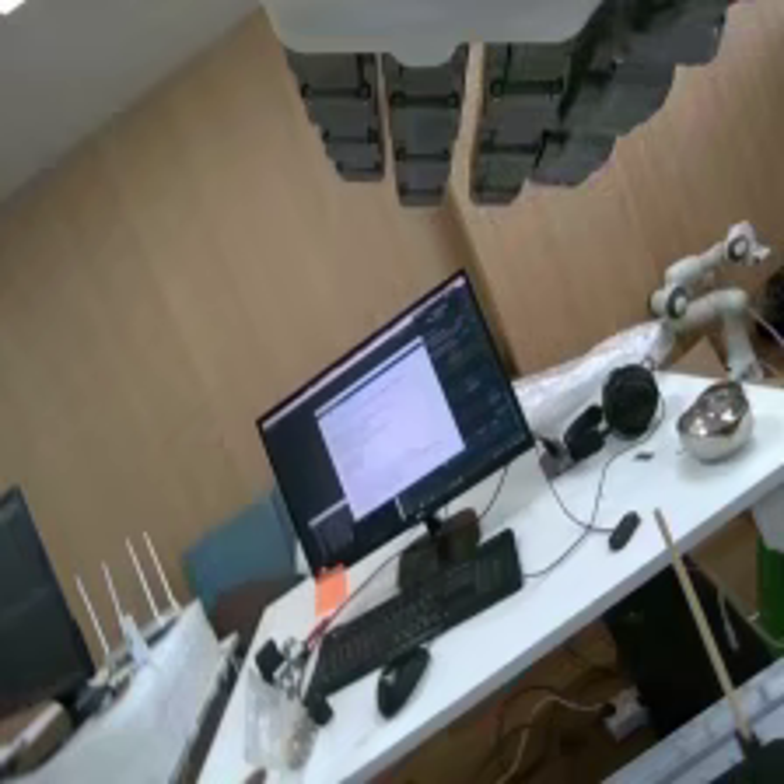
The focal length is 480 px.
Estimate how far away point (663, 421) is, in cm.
98.6
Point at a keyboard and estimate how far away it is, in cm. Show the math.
Position in the image: (460, 593)
Endpoints: (312, 675), (515, 558)
Apparent size = √((515 − 312)² + (675 − 558)²) = 234 px
Actual size ≈ 44.0 cm
Distance from the camera = focal length × actual size / apparent size = 480 × 44.0 / 234 = 90.3 cm
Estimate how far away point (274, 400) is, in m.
2.762
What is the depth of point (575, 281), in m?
2.545
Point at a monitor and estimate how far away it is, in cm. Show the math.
Position in the image: (425, 411)
Endpoints: (287, 502), (498, 357)
Apparent size = √((498 − 287)² + (502 − 357)²) = 256 px
Actual size ≈ 53.6 cm
Distance from the camera = focal length × actual size / apparent size = 480 × 53.6 / 256 = 100.5 cm
